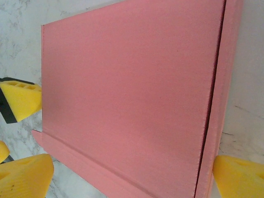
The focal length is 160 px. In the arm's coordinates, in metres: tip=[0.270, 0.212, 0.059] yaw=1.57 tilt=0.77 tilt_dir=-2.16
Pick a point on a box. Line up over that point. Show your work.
Box: pixel (132, 91)
Going straight down, the gripper lands at: (150, 154)
Gap right in the picture ≈ -0.015 m
Gap up in the picture ≈ 0.042 m
Picture right, in the arm's axes = (cos(yaw), sin(yaw)) = (cos(1.57), sin(1.57)) = (0.001, 1.000)
Picture up, in the arm's axes = (-sin(yaw), cos(yaw)) = (-1.000, 0.001)
Move = gap right × picture right + gap up × picture up = -0.015 × (0.001, 1.000) + 0.042 × (-1.000, 0.001) = (-0.042, -0.015) m
New position = tip + move = (0.270, 0.212) + (-0.042, -0.015) = (0.228, 0.197) m
Distance to move = √((-0.042)² + (-0.015)²) = 0.045 m
Lined up before moving (within 0.02 m)? 0.045 ≥ 0.02, so no
